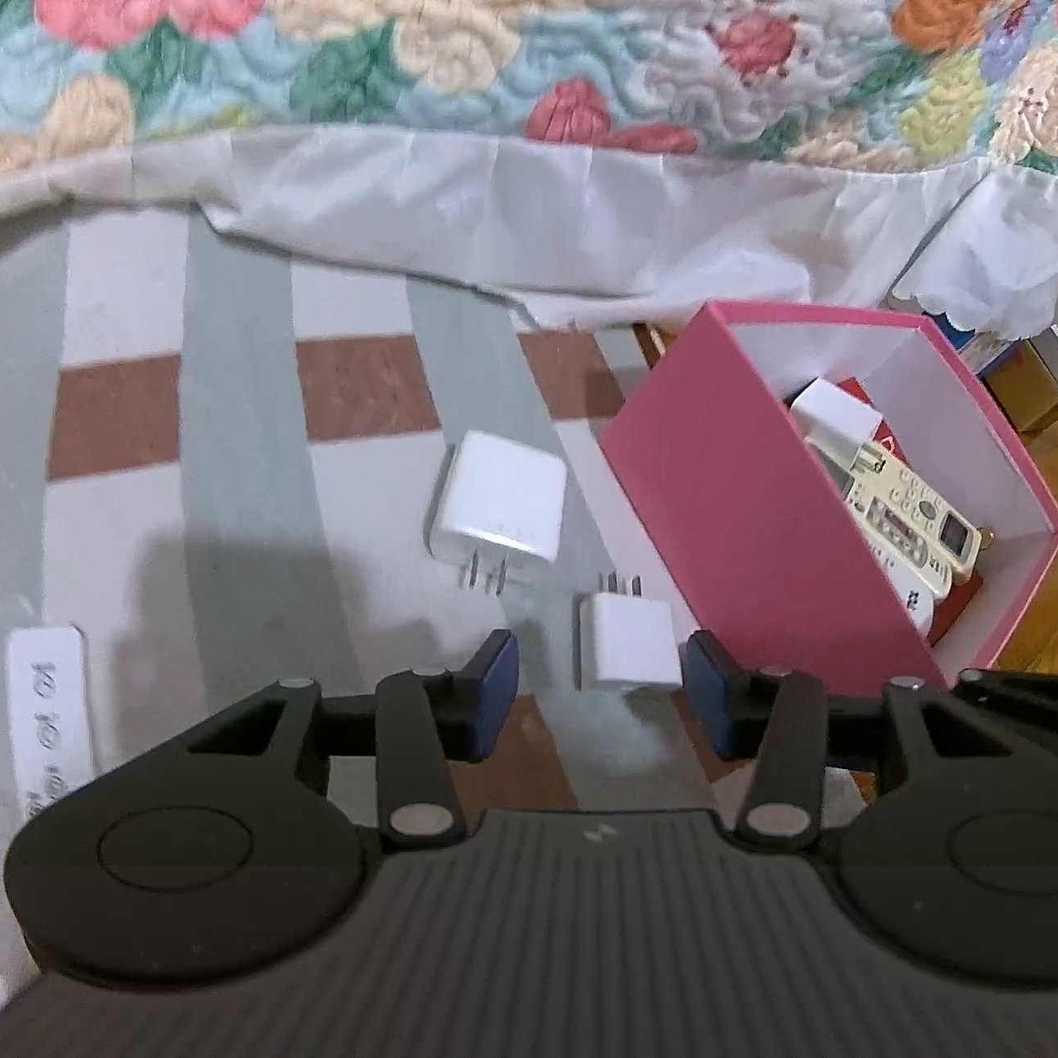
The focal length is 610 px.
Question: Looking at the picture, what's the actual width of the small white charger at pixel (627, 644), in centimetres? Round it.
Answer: 4 cm

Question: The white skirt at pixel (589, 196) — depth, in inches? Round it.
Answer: 13 in

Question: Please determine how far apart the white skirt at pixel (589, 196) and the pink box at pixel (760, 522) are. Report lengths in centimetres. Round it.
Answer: 21 cm

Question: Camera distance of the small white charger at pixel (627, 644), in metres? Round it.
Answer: 0.26 m

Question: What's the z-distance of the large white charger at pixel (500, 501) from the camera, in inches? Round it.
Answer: 10 in

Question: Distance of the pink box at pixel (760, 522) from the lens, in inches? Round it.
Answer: 10 in

